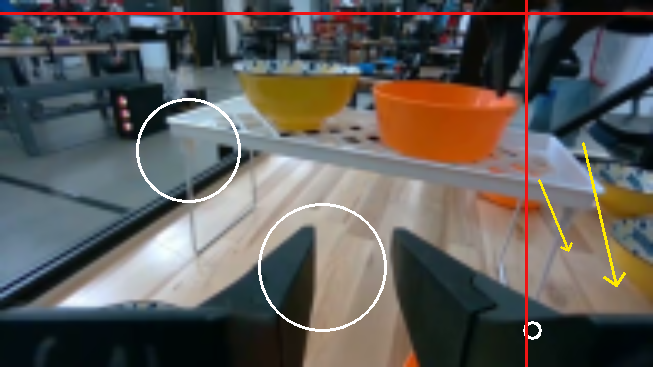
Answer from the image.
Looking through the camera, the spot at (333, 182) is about 0.56 m away.
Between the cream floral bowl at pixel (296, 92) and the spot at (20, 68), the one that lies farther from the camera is the spot at (20, 68).
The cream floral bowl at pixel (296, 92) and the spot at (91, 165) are 3.00 m apart.
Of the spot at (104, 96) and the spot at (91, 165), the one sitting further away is the spot at (104, 96).
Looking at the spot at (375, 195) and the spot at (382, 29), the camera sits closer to the spot at (375, 195).
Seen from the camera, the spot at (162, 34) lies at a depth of 3.33 m.
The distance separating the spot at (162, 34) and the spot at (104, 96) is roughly 0.98 m.
